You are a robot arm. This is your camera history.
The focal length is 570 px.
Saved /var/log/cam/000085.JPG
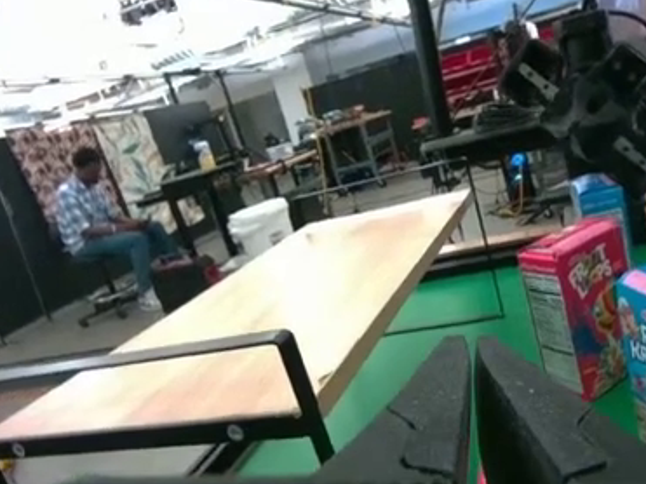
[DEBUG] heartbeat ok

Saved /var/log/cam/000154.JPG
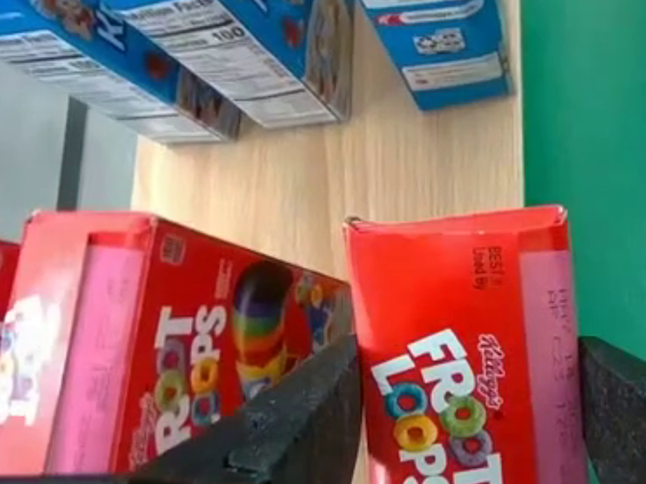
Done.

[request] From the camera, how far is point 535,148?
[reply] About 0.367 m
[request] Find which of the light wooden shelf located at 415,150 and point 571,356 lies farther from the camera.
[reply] The light wooden shelf located at 415,150
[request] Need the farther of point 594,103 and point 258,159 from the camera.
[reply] Point 594,103
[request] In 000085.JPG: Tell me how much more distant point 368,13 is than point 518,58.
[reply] About 4.196 m
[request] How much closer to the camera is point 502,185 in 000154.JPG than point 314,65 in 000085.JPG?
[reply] 4.746 m
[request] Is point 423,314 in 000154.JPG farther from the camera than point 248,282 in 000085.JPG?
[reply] No
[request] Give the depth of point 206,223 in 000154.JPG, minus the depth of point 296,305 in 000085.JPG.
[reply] -0.090 m
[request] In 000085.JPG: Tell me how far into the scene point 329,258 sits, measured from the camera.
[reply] About 0.468 m
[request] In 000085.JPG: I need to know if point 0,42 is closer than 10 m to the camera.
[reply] Yes
